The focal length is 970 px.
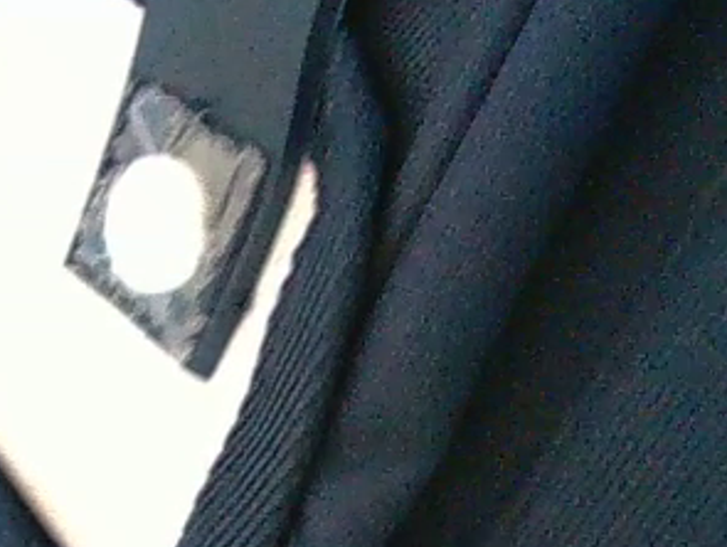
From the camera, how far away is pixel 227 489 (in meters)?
0.088

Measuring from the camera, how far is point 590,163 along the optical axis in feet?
0.274

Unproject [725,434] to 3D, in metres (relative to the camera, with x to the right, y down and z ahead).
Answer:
(0.028, 0.012, 0.075)

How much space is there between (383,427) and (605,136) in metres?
0.030

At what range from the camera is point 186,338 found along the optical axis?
0.097 m

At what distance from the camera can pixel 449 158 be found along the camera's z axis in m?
0.083

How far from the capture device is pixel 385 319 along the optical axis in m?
0.082

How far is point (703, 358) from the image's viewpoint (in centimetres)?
7.6

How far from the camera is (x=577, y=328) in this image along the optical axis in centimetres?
8.2

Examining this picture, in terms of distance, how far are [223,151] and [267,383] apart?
0.080 feet

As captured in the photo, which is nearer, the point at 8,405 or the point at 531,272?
the point at 531,272

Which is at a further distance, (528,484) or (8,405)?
(8,405)

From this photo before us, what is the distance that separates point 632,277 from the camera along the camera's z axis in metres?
0.081

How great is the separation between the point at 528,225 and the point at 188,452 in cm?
4.0

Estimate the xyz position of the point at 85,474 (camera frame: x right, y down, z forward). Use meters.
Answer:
(-0.031, 0.022, 0.104)

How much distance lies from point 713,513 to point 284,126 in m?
0.050

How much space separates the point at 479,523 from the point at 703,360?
24 mm

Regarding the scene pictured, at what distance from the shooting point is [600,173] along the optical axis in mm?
84

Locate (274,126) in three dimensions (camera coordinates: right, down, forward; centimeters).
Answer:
(-0.8, -1.4, 9.2)

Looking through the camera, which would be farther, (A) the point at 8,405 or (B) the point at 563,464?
(A) the point at 8,405
